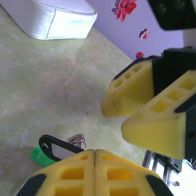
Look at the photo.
Would the green key located at x=36, y=155 be more than 10cm from the camera in this shot?

Yes.

How far does the camera sit from the spot at x=151, y=179?

6.2cm.

In this image, which is closer: the spot at x=50, y=112 or the spot at x=93, y=158?

The spot at x=93, y=158.

Taking depth into account, what's the distance between the green key located at x=36, y=155 and the spot at x=151, y=179?

21.9cm.

